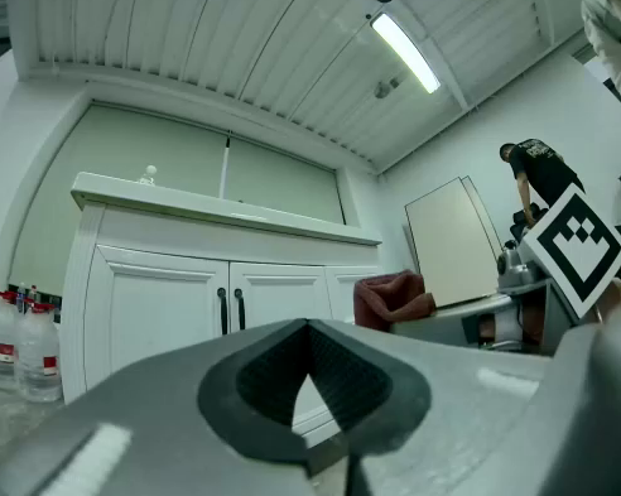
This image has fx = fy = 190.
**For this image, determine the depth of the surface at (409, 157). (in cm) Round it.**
287 cm

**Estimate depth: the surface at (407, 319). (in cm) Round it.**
14 cm

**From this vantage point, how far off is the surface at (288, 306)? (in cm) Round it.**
50 cm

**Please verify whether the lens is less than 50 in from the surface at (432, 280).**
no

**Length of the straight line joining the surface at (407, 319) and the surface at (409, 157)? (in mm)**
3581 mm

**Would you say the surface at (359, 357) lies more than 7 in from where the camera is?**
no

